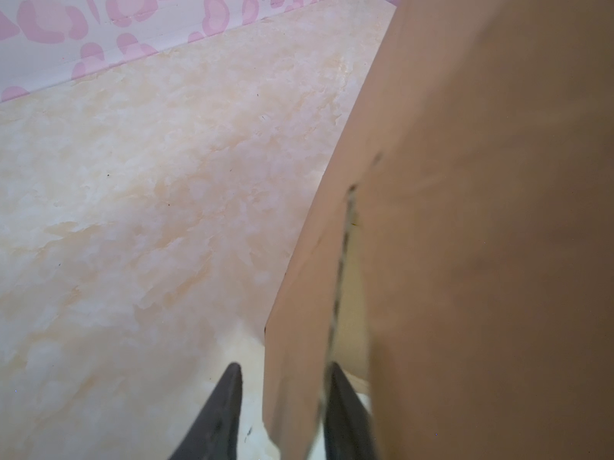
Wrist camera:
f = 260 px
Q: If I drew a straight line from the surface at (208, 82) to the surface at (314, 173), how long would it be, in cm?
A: 21.9
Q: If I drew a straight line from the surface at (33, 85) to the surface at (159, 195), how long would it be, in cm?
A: 27.6
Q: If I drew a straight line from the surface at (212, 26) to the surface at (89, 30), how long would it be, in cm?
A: 19.9
